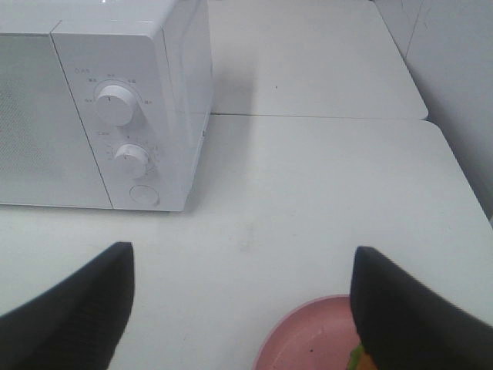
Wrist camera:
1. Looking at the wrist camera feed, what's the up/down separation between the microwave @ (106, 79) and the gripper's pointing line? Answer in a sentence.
Measured in the wrist cam image, the microwave @ (106, 79)'s vertical distance from the end effector's aim line is 2.2cm up.
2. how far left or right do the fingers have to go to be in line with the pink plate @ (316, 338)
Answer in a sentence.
Measured left/right from the fingertips, the pink plate @ (316, 338) sits 7.3cm to the right.
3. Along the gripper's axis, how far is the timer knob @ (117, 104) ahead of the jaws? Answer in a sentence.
The gripper's remaining advance to be level with the timer knob @ (117, 104) is 27.1cm.
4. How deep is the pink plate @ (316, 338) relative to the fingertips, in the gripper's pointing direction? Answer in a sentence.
The gripper's remaining advance to be level with the pink plate @ (316, 338) is 19.8cm.
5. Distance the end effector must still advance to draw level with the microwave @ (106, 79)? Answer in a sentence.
The remaining forward travel before the fingers are even with the microwave @ (106, 79) is 27.9cm.
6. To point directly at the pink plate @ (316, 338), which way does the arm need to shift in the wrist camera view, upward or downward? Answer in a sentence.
In my own camera frame, to point at the pink plate @ (316, 338) I have to go down.
